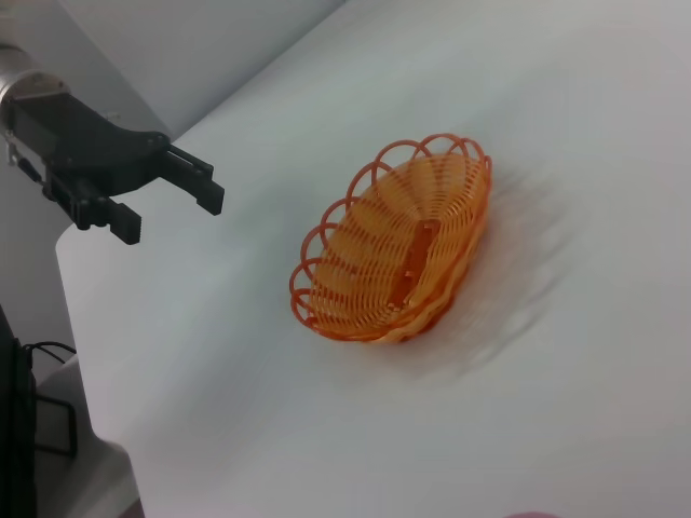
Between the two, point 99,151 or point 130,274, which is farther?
point 130,274

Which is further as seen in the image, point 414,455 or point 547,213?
point 547,213

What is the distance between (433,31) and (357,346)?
15.23 inches

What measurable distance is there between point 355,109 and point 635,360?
40.4 cm

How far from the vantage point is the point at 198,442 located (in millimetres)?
444

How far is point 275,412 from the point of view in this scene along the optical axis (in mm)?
424

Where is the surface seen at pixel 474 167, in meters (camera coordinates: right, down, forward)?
(0.080, -0.061, 0.430)

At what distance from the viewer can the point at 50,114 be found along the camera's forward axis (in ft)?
1.449

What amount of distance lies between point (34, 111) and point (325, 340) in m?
0.247

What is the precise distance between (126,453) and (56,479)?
0.478 meters

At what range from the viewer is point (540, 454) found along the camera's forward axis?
314 millimetres

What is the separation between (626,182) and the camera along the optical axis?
0.400 m

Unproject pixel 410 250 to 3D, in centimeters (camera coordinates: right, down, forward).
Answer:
(3.9, -0.7, 44.3)

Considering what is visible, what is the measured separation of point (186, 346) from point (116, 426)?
78mm

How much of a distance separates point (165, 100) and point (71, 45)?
0.176m

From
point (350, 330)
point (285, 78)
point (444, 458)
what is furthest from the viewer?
point (285, 78)

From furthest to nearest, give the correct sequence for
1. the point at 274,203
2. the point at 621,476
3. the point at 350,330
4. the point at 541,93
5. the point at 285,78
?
the point at 285,78
the point at 274,203
the point at 541,93
the point at 350,330
the point at 621,476

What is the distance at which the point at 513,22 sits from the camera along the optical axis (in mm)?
601

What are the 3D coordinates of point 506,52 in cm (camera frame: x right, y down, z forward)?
(13.4, -18.1, 57.2)

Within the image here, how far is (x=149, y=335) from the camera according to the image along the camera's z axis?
22.32 inches

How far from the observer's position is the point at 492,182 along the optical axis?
46.5 centimetres

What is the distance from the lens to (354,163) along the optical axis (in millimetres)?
580

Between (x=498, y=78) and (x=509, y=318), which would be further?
(x=498, y=78)
